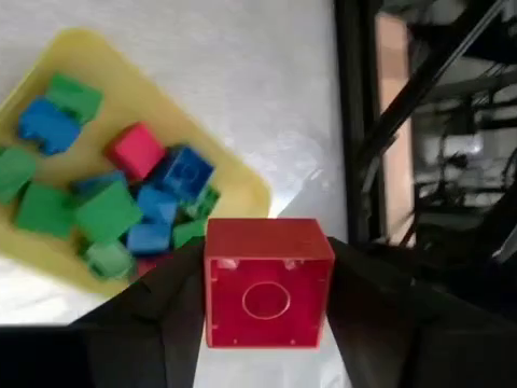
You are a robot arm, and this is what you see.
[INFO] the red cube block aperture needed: 1.3 inches
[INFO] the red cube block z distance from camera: 3.5 inches
